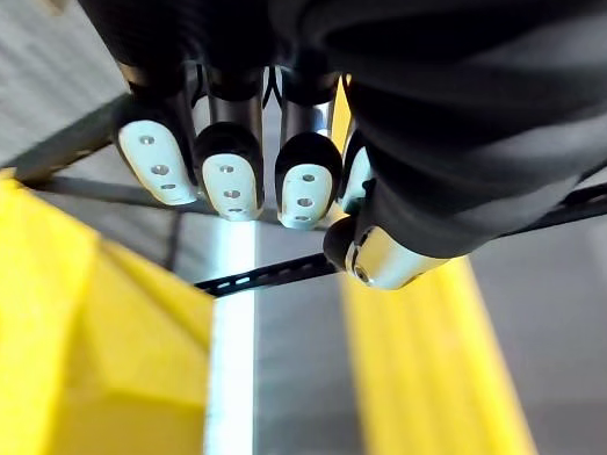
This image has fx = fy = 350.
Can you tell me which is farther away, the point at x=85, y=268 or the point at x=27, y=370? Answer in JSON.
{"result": "point at x=85, y=268"}
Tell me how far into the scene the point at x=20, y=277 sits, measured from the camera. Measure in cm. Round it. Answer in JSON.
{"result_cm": 42}
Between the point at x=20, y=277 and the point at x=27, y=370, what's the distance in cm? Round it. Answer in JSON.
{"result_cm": 11}
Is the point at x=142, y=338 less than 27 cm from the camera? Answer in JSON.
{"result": false}
